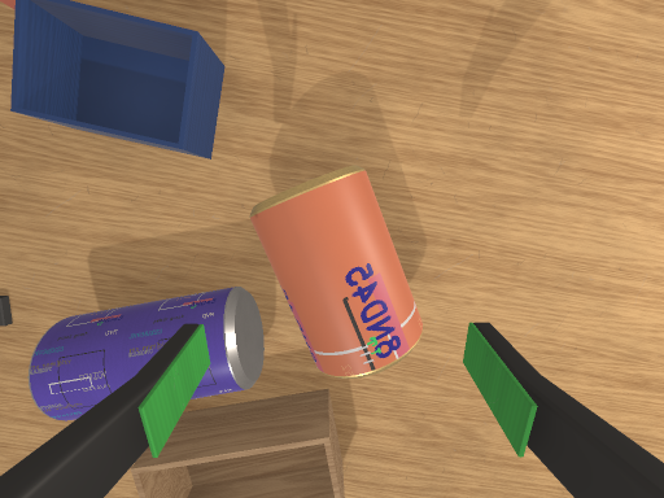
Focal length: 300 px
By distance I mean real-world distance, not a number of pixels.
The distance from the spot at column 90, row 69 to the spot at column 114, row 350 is 18 cm.
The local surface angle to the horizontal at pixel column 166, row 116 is 0°.
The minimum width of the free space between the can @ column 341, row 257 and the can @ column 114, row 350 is 3 cm.
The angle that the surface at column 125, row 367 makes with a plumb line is 78°.
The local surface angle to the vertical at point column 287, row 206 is 74°.
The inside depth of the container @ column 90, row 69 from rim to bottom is 4 cm.
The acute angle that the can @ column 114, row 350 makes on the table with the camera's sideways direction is 10°.
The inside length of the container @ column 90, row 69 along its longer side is 9 cm.
